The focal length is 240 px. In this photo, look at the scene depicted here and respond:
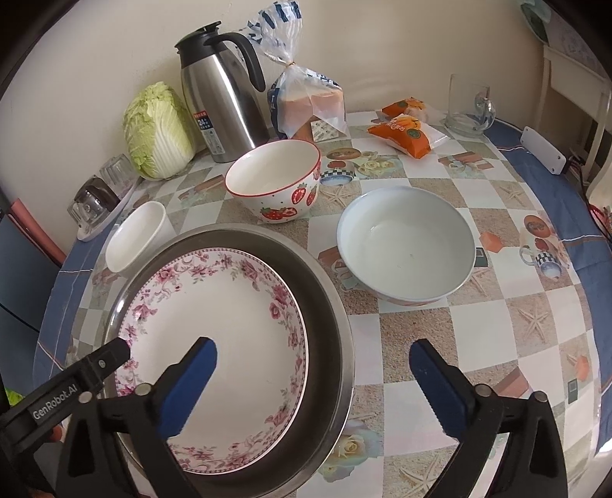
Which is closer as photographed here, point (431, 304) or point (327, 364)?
point (327, 364)

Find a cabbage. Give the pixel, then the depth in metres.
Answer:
[160,133], 0.348 metres

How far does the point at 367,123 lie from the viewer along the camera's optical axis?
0.409 m

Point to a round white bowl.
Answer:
(407, 244)

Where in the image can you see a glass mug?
(468,106)

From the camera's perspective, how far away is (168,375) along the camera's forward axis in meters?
0.069

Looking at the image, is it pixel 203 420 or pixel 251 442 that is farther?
pixel 203 420

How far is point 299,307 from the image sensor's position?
6.03 inches

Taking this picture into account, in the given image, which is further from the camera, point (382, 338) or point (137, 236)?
point (137, 236)

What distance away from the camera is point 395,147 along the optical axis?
0.329 meters

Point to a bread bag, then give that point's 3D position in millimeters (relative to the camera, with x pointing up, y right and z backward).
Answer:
[306,101], at (225, 0, -312)

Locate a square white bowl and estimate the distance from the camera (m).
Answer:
[132, 237], 0.286 m

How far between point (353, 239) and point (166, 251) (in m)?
0.176

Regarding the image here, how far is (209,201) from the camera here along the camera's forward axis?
0.345 m

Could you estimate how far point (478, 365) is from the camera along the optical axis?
0.141 metres

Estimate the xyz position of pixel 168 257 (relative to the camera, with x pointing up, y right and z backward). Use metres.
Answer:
(-0.005, -0.133, -0.202)

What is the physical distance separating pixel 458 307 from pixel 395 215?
10.3 cm

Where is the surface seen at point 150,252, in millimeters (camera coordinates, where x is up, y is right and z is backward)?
(0, -181, -232)

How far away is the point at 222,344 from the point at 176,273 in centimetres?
7.9

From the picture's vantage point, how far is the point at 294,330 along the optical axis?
5.85 inches

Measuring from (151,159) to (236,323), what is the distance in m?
0.398

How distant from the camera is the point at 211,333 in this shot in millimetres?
182

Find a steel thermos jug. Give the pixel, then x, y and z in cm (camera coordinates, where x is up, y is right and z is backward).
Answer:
(221, 94), at (26.5, -14.3, -32.3)
